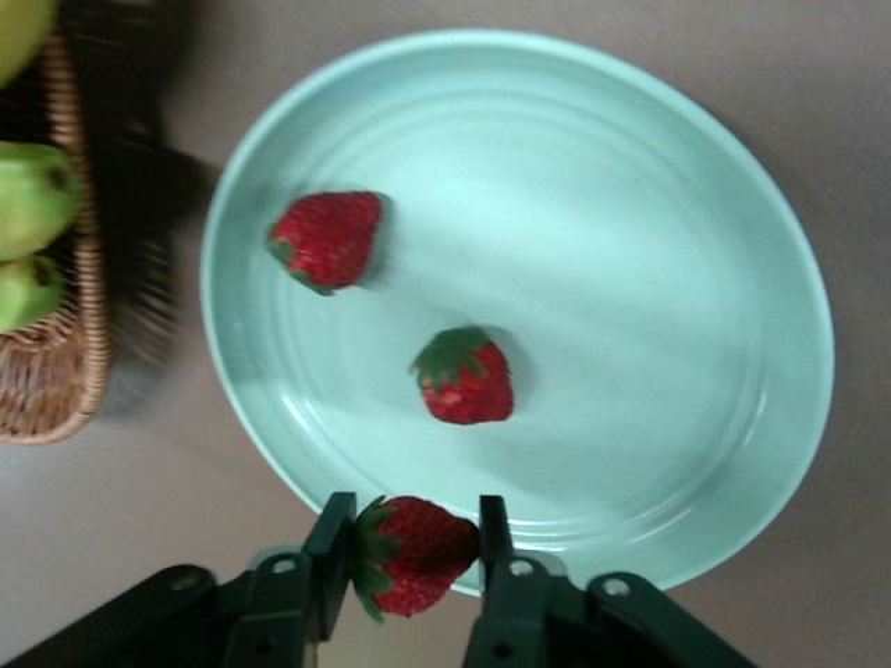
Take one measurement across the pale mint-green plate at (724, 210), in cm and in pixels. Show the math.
True size ≈ 18.6 cm
Edges: (209, 211), (831, 386)
Size in the image = sqrt((831 - 209)^2 + (386 - 211)^2) = 646 px
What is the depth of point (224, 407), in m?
0.257
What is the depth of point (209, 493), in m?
0.294
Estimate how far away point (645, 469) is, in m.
0.187
